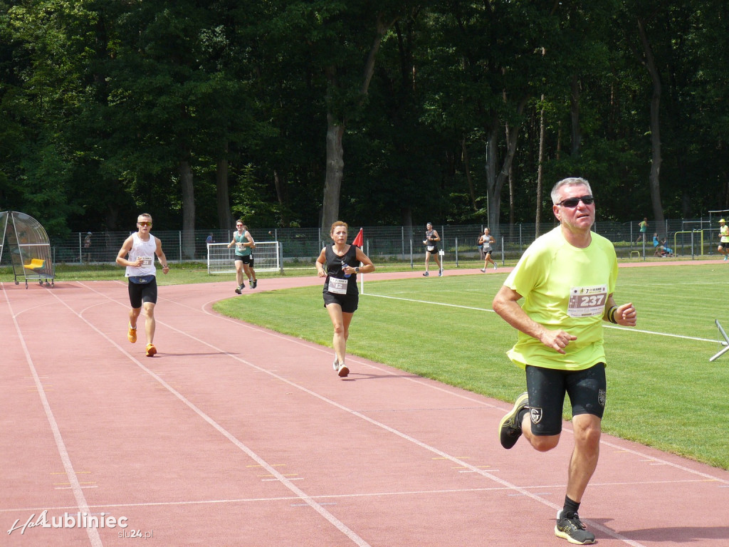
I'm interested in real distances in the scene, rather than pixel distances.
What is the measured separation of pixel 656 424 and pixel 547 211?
2369 inches

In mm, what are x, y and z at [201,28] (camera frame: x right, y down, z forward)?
(-8676, -13042, 50281)

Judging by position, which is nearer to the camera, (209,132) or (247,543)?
(247,543)

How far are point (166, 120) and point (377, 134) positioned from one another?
17243 millimetres

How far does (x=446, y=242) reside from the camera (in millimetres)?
52062

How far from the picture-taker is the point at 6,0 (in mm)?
58688

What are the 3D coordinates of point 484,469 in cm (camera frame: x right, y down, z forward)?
(87, 142, 685)

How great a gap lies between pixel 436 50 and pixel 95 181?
22010 millimetres

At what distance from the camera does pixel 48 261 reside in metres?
33.9

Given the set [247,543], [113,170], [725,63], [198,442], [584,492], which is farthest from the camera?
[725,63]

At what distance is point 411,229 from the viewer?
51.0m

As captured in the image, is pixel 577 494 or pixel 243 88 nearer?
pixel 577 494

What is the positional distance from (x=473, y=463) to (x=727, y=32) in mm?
58382

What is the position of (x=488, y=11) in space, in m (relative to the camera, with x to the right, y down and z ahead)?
(7.34, -15.46, 55.72)

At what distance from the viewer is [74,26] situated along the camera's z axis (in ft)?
173

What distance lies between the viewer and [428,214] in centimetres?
6506

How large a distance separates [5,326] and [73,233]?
99.8ft

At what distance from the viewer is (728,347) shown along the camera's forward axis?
12000 mm

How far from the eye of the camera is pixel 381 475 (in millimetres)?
6691

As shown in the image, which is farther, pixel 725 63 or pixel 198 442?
pixel 725 63

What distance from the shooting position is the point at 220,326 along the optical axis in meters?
18.4

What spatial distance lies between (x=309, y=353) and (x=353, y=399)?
13.3 ft

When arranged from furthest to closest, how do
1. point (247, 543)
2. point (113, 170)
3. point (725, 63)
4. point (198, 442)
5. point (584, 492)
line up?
1. point (725, 63)
2. point (113, 170)
3. point (198, 442)
4. point (584, 492)
5. point (247, 543)
